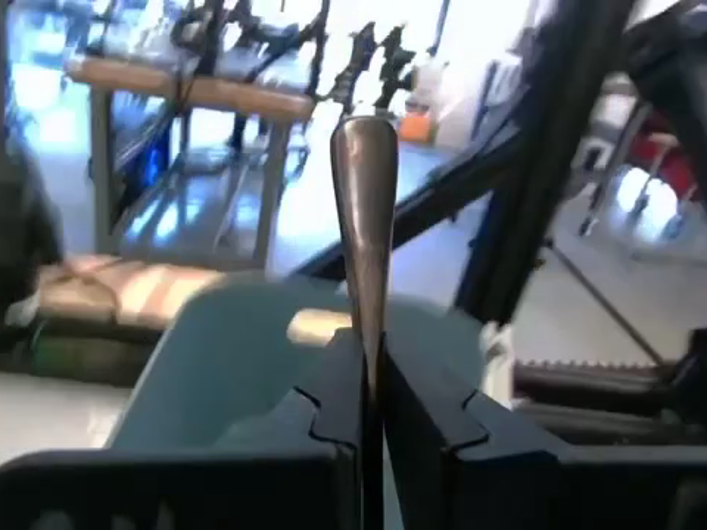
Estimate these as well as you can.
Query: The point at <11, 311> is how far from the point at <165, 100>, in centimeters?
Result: roughly 125.6 cm
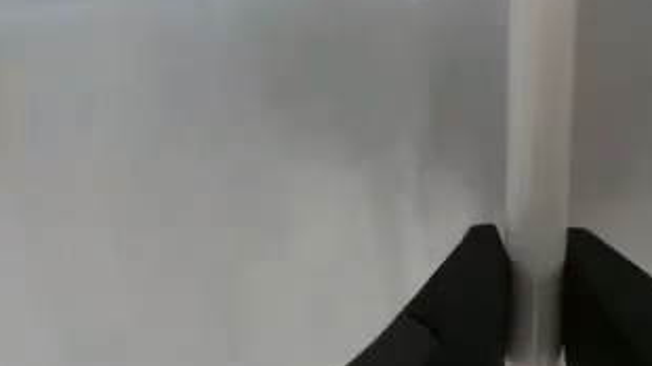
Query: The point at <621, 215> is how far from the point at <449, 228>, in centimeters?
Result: roughly 3.1 cm
